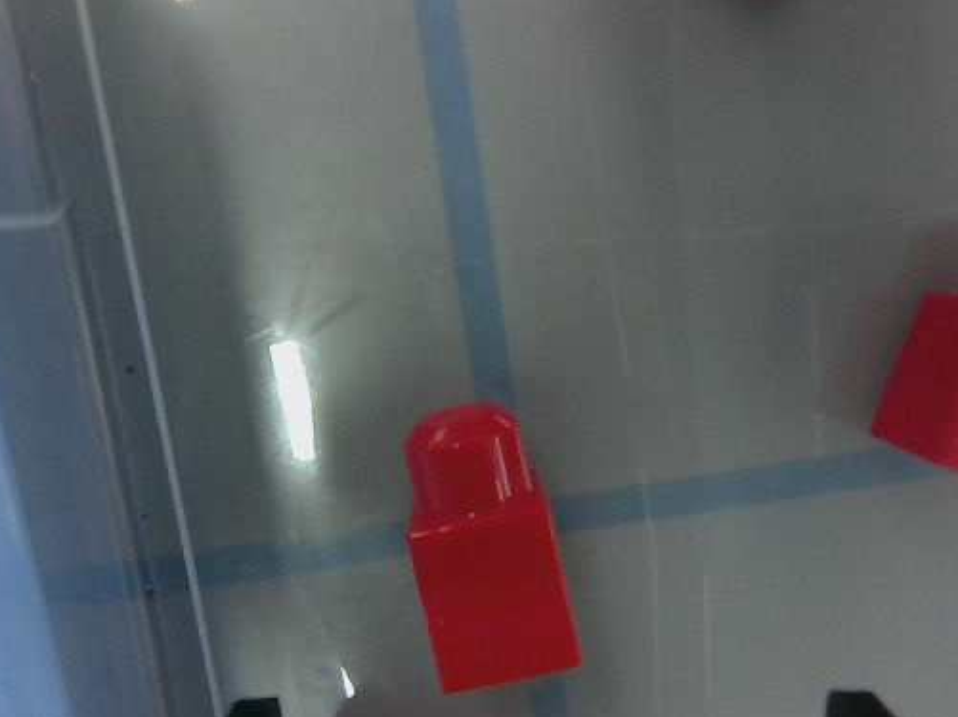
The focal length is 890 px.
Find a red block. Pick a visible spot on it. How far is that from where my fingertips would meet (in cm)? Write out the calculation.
Where the fingertips would meet: at (548, 713), depth ≈ 16.0 cm
Red block: at (484, 545), depth ≈ 18.5 cm
Forward = object depth - fingertip depth = 18.5 - 16.0 = 2.5 cm
Right of the fingertips ≈ -1.1 cm
Down from the fingertips ≈ -2.6 cm
Total distance = √(forward² + right² + down²) = √(2.5² + (-1.1)² + (-2.6)²) = 3.8 cm
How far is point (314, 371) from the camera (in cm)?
21.5
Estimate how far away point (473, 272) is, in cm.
21.2
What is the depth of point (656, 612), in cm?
22.9
